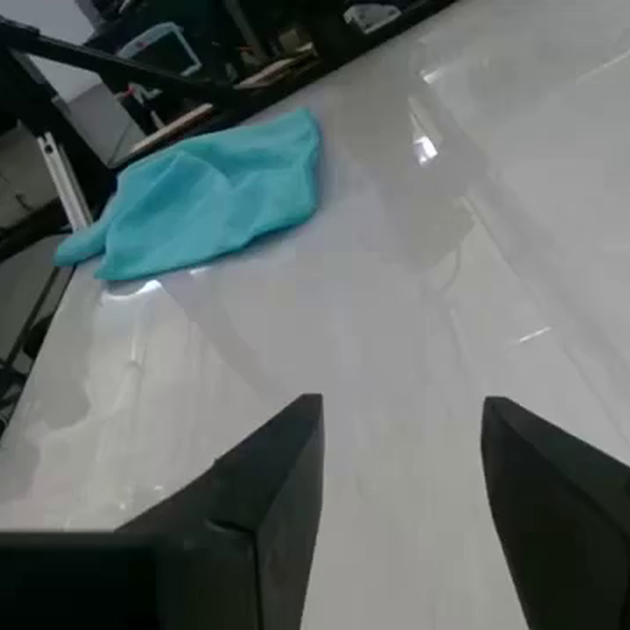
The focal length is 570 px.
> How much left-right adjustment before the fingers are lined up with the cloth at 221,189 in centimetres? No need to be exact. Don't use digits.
Thirteen centimetres left
